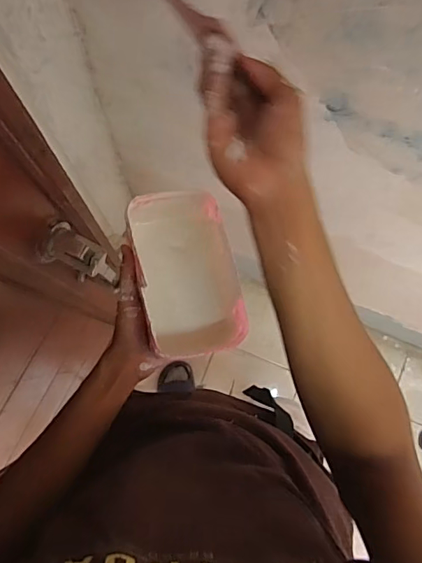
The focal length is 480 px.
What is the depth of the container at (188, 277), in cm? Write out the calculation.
Edges: (168, 191), (205, 356)
Actual size ≈ 19.5 cm
Apparent size = √((205 − 168)² + (356 − 191)²) = 169 px
Depth = focal length × actual size ÷ apparent size = 480 × 19.5 ÷ 169 = 55.4 cm
